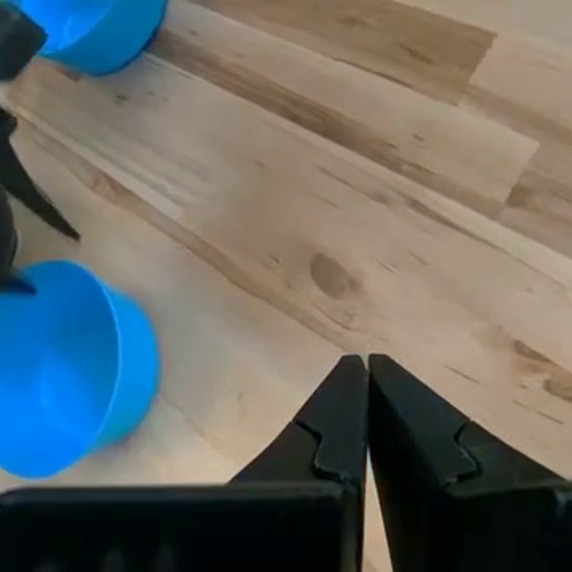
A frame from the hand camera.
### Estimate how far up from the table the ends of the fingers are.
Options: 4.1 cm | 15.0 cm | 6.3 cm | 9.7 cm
15.0 cm

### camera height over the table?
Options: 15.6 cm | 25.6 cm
25.6 cm

